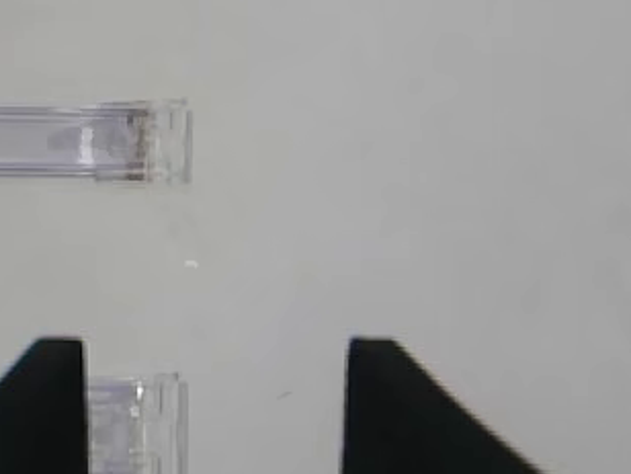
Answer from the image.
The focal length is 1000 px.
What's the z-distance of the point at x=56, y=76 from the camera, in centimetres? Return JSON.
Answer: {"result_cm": 42}
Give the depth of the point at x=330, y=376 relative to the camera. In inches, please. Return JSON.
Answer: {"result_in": 14}
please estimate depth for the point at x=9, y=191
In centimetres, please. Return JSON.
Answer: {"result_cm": 38}
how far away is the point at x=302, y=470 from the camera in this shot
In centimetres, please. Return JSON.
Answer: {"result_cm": 33}
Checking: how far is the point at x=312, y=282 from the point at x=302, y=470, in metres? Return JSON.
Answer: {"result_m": 0.07}
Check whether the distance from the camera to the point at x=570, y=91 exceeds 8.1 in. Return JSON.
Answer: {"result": true}
